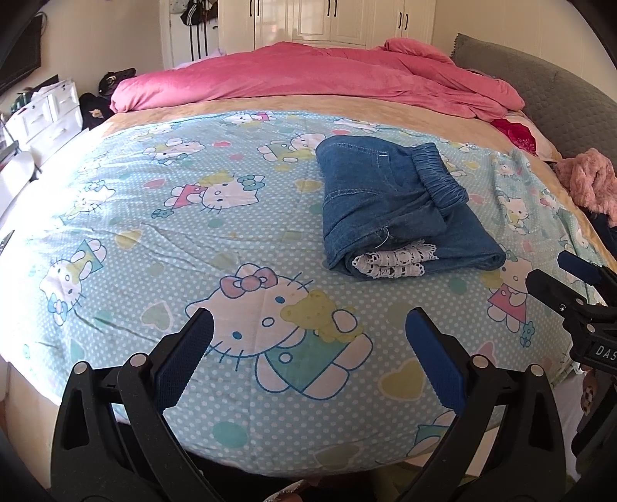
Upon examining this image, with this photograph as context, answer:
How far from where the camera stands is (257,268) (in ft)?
0.64

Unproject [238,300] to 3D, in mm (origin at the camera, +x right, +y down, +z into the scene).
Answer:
(-53, 41, 172)

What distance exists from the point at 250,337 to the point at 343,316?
6.9 centimetres

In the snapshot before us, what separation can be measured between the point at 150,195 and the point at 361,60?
108.6 centimetres

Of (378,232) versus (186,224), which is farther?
(186,224)

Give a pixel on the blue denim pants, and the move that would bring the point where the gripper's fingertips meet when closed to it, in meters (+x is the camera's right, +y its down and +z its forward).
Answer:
[388,204], offset (0.066, -0.069, 0.052)

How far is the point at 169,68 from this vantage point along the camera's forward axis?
2.16 m

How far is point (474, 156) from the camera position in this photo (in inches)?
15.74

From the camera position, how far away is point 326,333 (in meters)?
0.16

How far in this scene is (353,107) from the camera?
1.740 feet

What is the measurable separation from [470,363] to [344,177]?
190 mm

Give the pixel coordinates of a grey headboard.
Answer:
[548,92]

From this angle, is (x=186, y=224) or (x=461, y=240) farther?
(x=186, y=224)

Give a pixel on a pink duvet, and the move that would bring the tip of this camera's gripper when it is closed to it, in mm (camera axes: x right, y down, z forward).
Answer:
(309, 80), offset (3, -543, 470)

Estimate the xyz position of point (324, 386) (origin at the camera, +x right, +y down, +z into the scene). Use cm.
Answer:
(1.1, 9.0, 13.5)

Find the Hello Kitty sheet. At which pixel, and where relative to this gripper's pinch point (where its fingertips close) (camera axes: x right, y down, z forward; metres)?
(161,231), offset (-0.155, -0.051, 0.087)

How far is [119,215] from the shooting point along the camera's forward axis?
0.23m

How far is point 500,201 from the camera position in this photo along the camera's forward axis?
28.9cm

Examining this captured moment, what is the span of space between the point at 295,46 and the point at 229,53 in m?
1.68

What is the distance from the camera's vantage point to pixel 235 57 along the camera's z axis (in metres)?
0.64

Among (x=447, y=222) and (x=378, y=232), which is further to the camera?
(x=447, y=222)
